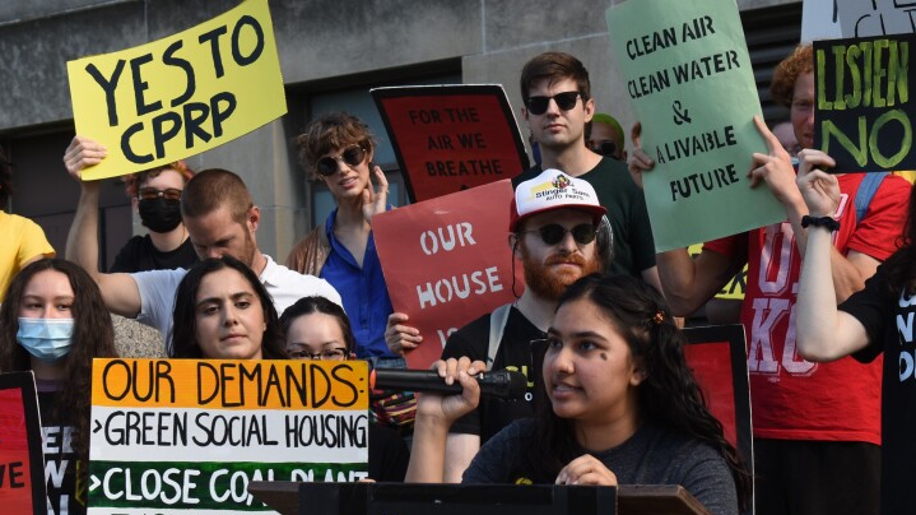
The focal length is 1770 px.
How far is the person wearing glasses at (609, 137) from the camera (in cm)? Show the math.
Edges: (606, 113), (606, 156)
True size ≈ 17.1 cm
Size in pixels = 156 − 113 = 43 px
Distance from the camera = focal length × true size ÷ size in pixels = 1770 × 17.1 ÷ 43 = 703.9 cm
